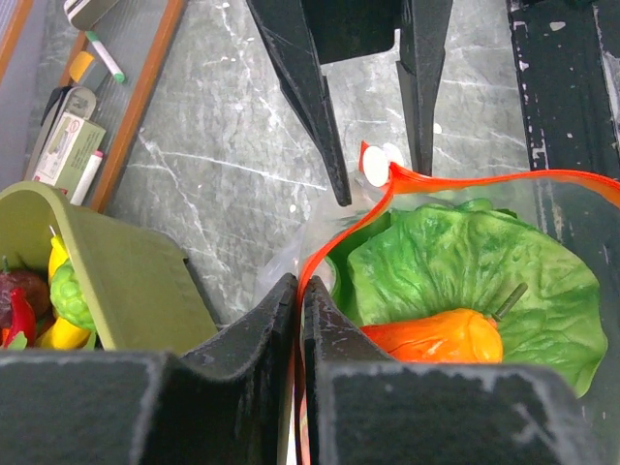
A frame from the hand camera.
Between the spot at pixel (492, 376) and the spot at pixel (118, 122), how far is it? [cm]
Around 62.2cm.
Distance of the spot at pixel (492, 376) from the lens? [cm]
It's 3.3cm away.
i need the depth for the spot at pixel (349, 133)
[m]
Close to 0.423m.
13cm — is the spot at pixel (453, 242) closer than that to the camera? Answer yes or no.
no
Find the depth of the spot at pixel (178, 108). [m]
Close to 0.538m.
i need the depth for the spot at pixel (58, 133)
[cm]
Looks like 55.0cm.
